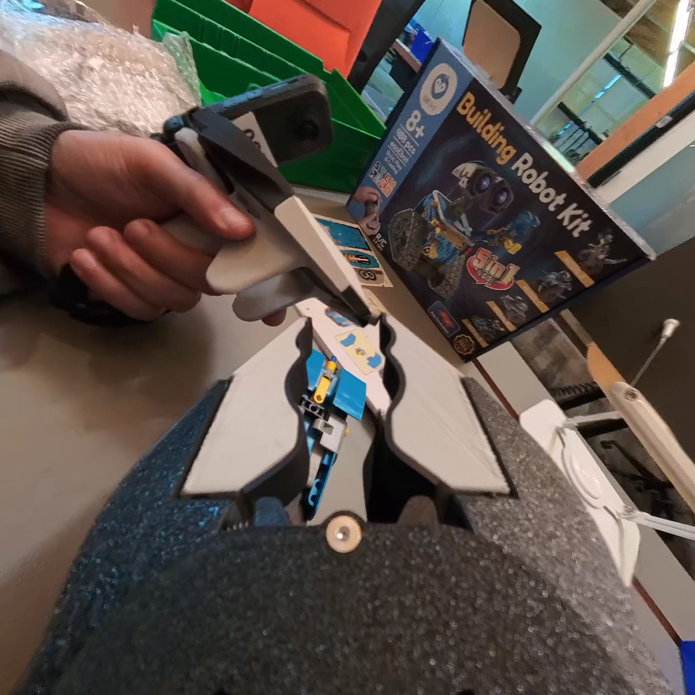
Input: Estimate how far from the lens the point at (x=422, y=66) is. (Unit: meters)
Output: 0.345
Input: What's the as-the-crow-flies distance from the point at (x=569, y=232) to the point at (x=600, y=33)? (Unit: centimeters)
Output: 405.8
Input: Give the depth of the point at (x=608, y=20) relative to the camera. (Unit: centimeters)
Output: 254.5
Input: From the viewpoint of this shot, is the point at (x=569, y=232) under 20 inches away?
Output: yes
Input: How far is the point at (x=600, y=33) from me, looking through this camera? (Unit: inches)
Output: 102.1
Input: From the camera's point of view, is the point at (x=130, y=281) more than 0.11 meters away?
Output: yes
